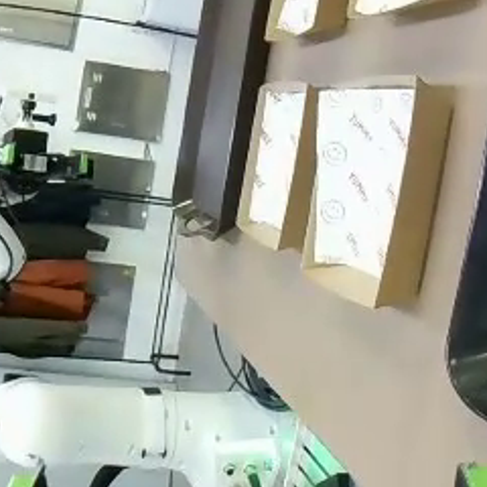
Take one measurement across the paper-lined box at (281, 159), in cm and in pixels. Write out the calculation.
Actual span ≈ 14.8 cm
Opposite edges: (269, 246), (293, 83)
Apparent span = √((293 - 269)² + (246 - 83)²) = 165 px
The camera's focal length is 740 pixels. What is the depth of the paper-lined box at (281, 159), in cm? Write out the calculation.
Distance = focal length × actual span / apparent span = 740 × 14.8 / 165 = 66.4 cm
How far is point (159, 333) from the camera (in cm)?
465.7
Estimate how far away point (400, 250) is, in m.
0.443
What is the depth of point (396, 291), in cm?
45.0
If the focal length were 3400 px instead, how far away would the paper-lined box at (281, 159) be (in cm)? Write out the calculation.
Distance = focal length × actual span / apparent span = 3400 × 14.8 / 165 = 305.0 cm
